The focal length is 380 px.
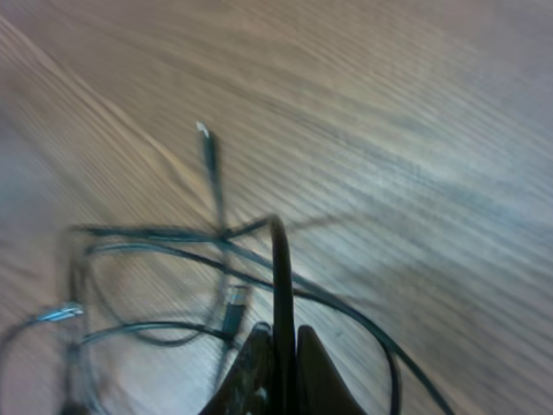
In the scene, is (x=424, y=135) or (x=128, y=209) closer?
(x=424, y=135)

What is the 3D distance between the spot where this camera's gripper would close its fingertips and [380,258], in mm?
158

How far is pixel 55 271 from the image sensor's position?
0.334m

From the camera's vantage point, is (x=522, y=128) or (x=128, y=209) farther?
(x=128, y=209)

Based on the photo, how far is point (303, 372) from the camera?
2.66 inches

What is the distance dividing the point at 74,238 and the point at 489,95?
0.337 m

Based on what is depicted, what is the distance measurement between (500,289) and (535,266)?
0.023 metres

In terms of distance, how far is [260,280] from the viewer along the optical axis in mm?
267

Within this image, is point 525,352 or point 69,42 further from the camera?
point 69,42

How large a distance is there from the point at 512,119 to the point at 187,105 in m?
0.228

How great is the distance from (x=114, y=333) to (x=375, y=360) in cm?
20.7

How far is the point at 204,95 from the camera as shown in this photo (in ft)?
0.960

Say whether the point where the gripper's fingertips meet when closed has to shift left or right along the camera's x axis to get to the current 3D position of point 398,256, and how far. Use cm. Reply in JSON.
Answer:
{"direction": "right", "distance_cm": 7.4}

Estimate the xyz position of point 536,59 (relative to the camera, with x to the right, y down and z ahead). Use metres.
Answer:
(0.156, -0.089, 0.215)

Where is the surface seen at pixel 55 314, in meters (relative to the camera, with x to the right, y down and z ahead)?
(-0.191, 0.093, 0.331)

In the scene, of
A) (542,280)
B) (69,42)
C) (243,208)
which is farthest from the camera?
(69,42)

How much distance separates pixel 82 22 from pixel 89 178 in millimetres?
143

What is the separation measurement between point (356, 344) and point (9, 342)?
31.6cm

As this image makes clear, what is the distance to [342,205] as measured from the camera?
250mm

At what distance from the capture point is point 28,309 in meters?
0.343

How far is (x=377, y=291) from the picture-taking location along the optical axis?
9.39 inches

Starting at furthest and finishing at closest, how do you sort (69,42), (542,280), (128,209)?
1. (69,42)
2. (128,209)
3. (542,280)

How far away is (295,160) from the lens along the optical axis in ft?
0.865

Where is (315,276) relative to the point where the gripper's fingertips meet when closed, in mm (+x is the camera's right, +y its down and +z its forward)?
(22, 12, 159)

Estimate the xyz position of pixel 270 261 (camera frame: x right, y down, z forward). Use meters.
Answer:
(-0.004, 0.038, 0.265)

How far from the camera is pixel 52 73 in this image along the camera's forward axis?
35.0 cm

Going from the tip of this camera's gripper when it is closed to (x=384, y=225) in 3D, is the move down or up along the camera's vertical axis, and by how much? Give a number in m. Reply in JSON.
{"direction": "up", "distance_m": 0.023}
